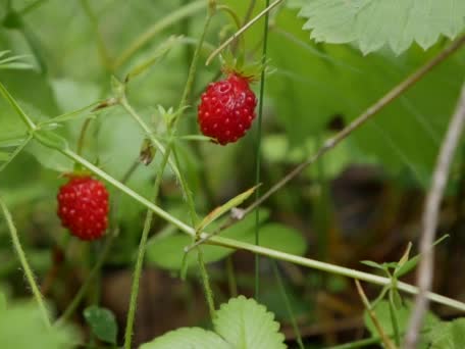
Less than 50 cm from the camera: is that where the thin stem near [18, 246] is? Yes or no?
Yes.
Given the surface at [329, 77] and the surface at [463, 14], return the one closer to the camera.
The surface at [463, 14].
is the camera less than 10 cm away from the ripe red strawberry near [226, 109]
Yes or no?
No.
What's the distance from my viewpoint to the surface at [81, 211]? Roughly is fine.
About 23 cm.
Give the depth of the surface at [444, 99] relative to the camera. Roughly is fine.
About 29 cm.
